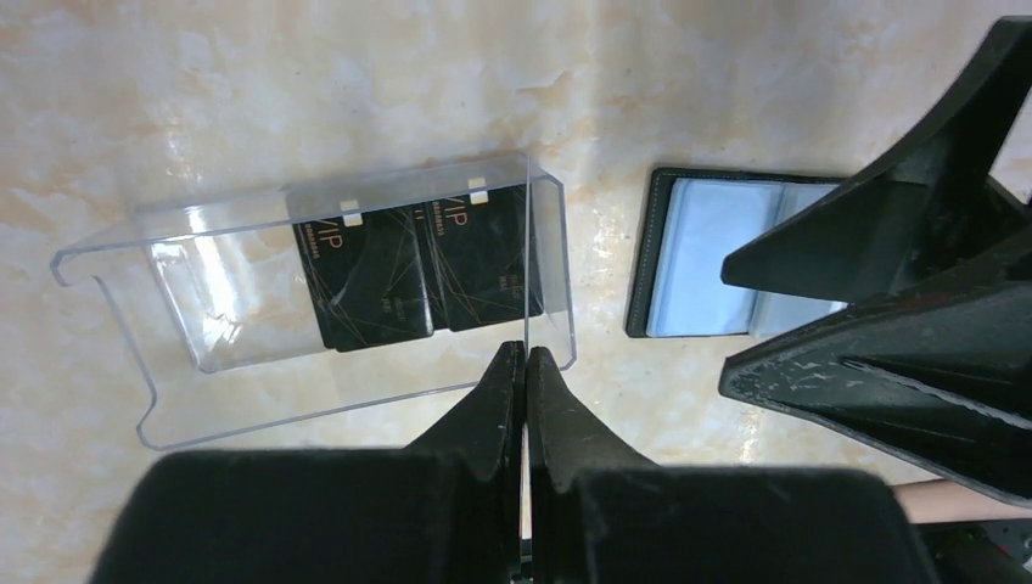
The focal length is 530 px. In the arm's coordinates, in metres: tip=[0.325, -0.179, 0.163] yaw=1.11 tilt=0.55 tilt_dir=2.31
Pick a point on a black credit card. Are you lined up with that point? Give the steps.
Black credit card: pixel (363, 267)
Where the gripper would land: (468, 237)
Gap right in the image: about -0.055 m
Gap up in the image: about -0.013 m
Image right, in the arm's axes = (cos(yaw), sin(yaw)) = (cos(1.11), sin(1.11)) = (0.445, 0.896)
Image up, in the arm's axes = (-sin(yaw), cos(yaw)) = (-0.896, 0.445)
Move = gap right * image right + gap up * image up = -0.055 * (0.445, 0.896) + (-0.013) * (-0.896, 0.445) = (-0.013, -0.055) m
Target = tip + move = (0.325, -0.179) + (-0.013, -0.055) = (0.312, -0.234) m
Length of the move = sqrt((-0.013)^2 + (-0.055)^2) = 0.057 m
Lined up (within 0.02 m)? 0.057 >= 0.02, so no
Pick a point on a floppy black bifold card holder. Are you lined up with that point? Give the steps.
Floppy black bifold card holder: pixel (668, 173)
Where the gripper would land: (468, 237)
Gap right in the image: about 0.110 m
Gap up in the image: about 0.030 m
Image right, in the arm's axes = (cos(yaw), sin(yaw)) = (cos(1.11), sin(1.11)) = (0.445, 0.896)
Image up, in the arm's axes = (-sin(yaw), cos(yaw)) = (-0.896, 0.445)
Move = gap right * image right + gap up * image up = 0.110 * (0.445, 0.896) + 0.030 * (-0.896, 0.445) = (0.022, 0.112) m
Target = tip + move = (0.325, -0.179) + (0.022, 0.112) = (0.347, -0.067) m
Length of the move = sqrt(0.022^2 + 0.112^2) = 0.114 m
Lined up (within 0.02 m)? 0.114 >= 0.02, so no
